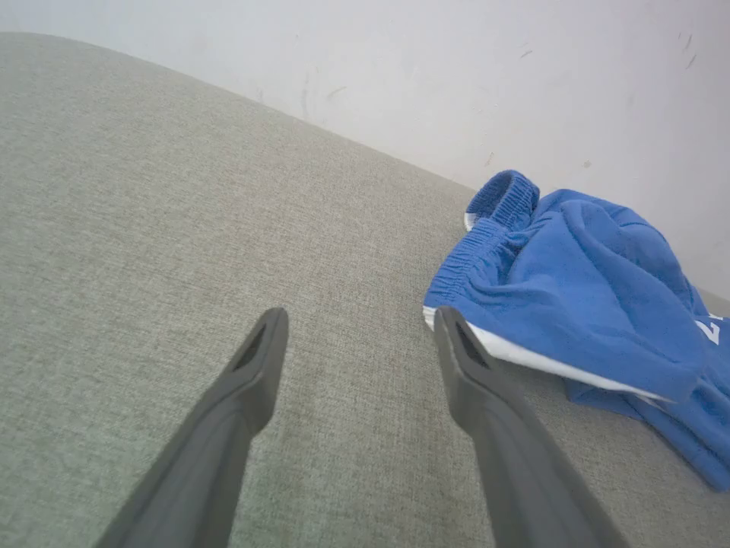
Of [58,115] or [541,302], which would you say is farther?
[58,115]

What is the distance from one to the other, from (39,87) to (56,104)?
0.030 meters

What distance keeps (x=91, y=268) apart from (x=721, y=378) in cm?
35.6

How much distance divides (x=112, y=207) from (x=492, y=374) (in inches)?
7.53

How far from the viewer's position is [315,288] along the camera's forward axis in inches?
7.31

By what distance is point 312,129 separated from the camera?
34.8 cm

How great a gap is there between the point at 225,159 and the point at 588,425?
0.852ft

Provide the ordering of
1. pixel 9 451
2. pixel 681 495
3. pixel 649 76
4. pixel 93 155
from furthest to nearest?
pixel 649 76
pixel 93 155
pixel 681 495
pixel 9 451

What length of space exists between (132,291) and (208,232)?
0.048 m

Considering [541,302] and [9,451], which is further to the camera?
[541,302]

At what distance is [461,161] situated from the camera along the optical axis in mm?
518

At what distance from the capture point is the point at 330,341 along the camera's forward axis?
16.7 centimetres

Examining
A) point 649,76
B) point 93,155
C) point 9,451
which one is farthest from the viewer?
point 649,76

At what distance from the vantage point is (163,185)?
207 millimetres

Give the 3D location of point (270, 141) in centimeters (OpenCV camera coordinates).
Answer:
(-7.4, -10.3, 29.3)

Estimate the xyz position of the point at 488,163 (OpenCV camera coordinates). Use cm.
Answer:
(17.1, -15.3, 51.5)

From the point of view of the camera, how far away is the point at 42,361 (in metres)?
0.128

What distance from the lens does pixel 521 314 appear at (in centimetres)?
14.9

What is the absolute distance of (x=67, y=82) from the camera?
0.866 ft

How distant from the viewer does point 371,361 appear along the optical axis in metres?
0.167

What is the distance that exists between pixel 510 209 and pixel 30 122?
0.291 m

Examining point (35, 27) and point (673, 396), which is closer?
point (673, 396)

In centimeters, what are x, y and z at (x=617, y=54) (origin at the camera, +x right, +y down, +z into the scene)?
(28.9, -25.2, 40.8)
